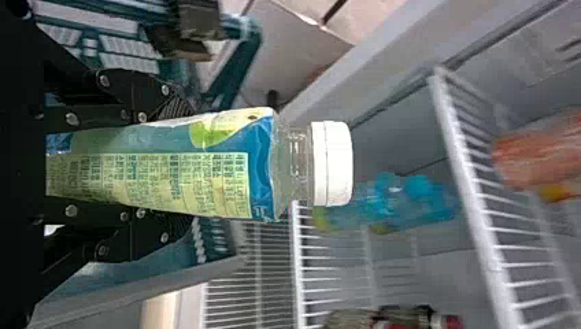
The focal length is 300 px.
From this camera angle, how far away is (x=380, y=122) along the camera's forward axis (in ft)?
1.588

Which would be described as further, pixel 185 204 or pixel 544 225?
pixel 544 225

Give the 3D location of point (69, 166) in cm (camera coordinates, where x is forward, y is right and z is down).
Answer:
(13.8, -10.6, 0.2)

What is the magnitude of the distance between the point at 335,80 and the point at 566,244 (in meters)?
0.446

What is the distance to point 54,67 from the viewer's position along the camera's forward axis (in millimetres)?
101

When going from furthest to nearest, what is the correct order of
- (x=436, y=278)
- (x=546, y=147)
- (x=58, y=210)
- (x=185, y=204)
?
(x=436, y=278), (x=546, y=147), (x=185, y=204), (x=58, y=210)

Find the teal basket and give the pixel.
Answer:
[137, 278]

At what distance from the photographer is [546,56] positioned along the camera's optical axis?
1.169 feet

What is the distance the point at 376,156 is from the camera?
2.005 ft

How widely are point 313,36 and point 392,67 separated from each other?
2.459 feet

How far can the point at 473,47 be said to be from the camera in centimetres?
33.7

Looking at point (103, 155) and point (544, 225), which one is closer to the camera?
point (103, 155)

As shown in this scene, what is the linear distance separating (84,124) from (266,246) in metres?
0.844

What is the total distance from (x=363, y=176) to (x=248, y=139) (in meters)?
0.535

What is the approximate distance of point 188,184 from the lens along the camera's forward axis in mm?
124

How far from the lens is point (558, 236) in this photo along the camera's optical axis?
46.3 centimetres

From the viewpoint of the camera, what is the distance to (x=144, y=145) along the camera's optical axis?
0.130 metres

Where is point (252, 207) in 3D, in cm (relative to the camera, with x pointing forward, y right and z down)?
(12.5, -1.8, 1.9)
